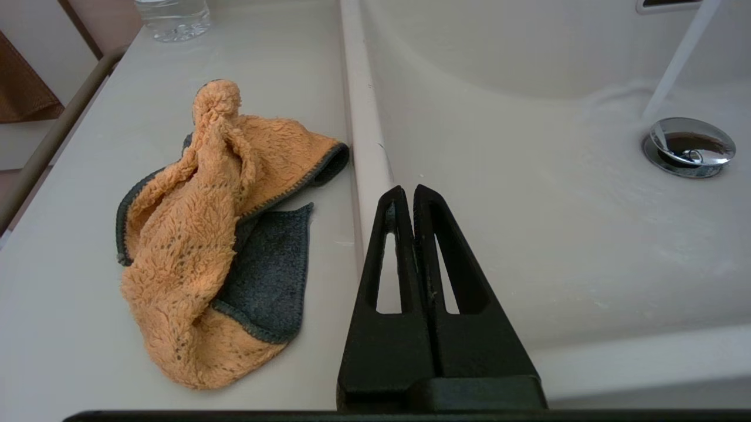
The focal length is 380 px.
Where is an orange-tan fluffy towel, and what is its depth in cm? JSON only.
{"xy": [212, 254], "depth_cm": 17.7}
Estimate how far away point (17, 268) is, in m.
0.225
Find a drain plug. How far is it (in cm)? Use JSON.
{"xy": [689, 148], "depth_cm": 31.1}
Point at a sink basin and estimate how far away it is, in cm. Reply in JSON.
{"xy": [501, 87], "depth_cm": 37.8}
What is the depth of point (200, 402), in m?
0.173
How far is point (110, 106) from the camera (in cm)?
32.7
